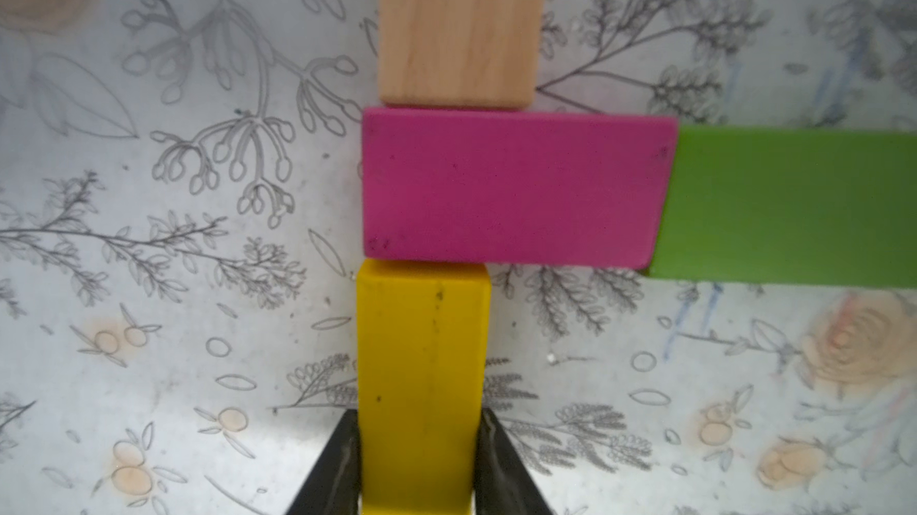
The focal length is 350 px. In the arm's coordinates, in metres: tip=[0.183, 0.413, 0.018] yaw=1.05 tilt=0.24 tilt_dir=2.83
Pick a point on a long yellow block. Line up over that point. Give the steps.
Long yellow block: pixel (424, 304)
Going straight down, the gripper lands at: (419, 427)
Offset right in the image ≈ 0.000 m
Offset up in the image ≈ 0.039 m
Image right, in the arm's axes = (cos(yaw), sin(yaw)) = (cos(1.05), sin(1.05)) = (0.498, 0.867)
Image up, in the arm's axes = (-sin(yaw), cos(yaw)) = (-0.867, 0.498)
Move = offset right * image right + offset up * image up = 0.000 * (0.498, 0.867) + 0.039 * (-0.867, 0.498) = (-0.034, 0.019) m
Target = tip + move = (0.183, 0.413) + (-0.034, 0.019) = (0.149, 0.432) m
Length of the move = sqrt((-0.034)^2 + 0.019^2) = 0.039 m
Lined up to begin with (within 0.02 m)? 0.039 >= 0.02, so no
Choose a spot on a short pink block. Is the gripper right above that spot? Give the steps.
Short pink block: pixel (489, 186)
Going straight down, the gripper lands at: (419, 427)
Offset right in the image ≈ 0.013 m
Offset up in the image ≈ 0.064 m
Image right, in the arm's axes = (cos(yaw), sin(yaw)) = (cos(1.05), sin(1.05)) = (0.498, 0.867)
Image up, in the arm's axes = (-sin(yaw), cos(yaw)) = (-0.867, 0.498)
Move = offset right * image right + offset up * image up = 0.013 * (0.498, 0.867) + 0.064 * (-0.867, 0.498) = (-0.049, 0.043) m
Target = tip + move = (0.183, 0.413) + (-0.049, 0.043) = (0.134, 0.456) m
Length of the move = sqrt((-0.049)^2 + 0.043^2) = 0.065 m
Lined up (within 0.02 m)? 0.065 >= 0.02, so no
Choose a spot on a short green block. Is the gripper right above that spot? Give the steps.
Short green block: pixel (791, 206)
Going straight down, the gripper lands at: (419, 427)
Offset right in the image ≈ 0.074 m
Offset up in the image ≈ 0.061 m
Image right, in the arm's axes = (cos(yaw), sin(yaw)) = (cos(1.05), sin(1.05)) = (0.498, 0.867)
Image up, in the arm's axes = (-sin(yaw), cos(yaw)) = (-0.867, 0.498)
Move = offset right * image right + offset up * image up = 0.074 * (0.498, 0.867) + 0.061 * (-0.867, 0.498) = (-0.016, 0.095) m
Target = tip + move = (0.183, 0.413) + (-0.016, 0.095) = (0.167, 0.508) m
Length of the move = sqrt((-0.016)^2 + 0.095^2) = 0.096 m
Lined up (within 0.02 m)? 0.096 >= 0.02, so no
